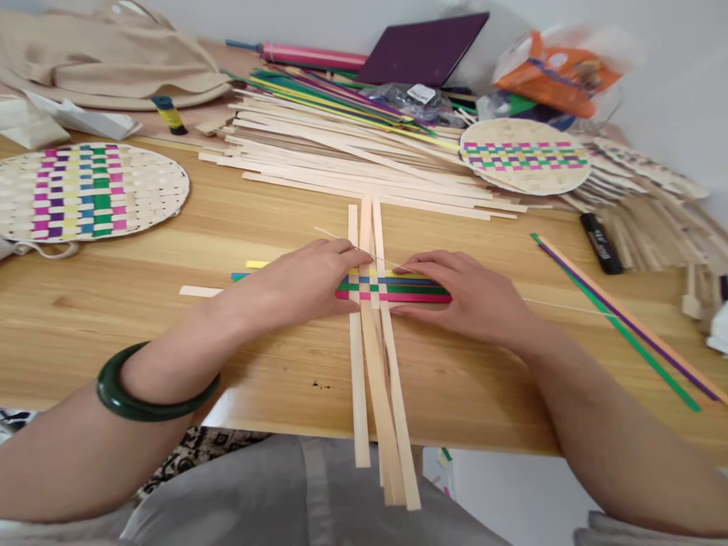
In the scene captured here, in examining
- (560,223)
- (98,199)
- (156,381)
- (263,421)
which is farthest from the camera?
(560,223)

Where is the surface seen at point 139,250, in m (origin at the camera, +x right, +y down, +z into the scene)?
(-0.231, -0.031, 0.225)

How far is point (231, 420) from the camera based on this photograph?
190 millimetres

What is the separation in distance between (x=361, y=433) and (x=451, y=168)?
42.3 centimetres

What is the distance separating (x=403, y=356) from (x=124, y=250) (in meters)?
0.315

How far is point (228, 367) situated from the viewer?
0.199 meters

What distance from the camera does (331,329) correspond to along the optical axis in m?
0.231

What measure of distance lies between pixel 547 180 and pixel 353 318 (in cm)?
36.6

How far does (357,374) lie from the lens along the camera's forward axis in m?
0.213

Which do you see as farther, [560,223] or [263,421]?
[560,223]

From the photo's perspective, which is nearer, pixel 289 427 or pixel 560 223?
pixel 289 427

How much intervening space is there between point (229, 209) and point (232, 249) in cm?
7.2

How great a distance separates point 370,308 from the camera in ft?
0.815

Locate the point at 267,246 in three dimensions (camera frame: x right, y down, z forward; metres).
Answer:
(-0.108, -0.040, 0.256)

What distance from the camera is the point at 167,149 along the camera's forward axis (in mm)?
291

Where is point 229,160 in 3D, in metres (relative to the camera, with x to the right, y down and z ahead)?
(-0.177, -0.195, 0.298)

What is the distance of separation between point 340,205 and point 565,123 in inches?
18.91

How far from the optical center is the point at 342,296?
0.250 m

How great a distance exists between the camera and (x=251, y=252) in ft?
0.812

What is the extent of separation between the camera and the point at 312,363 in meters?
0.214

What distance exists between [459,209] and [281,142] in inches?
10.66

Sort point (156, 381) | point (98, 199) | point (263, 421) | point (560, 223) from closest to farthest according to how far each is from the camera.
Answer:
point (156, 381) < point (263, 421) < point (98, 199) < point (560, 223)
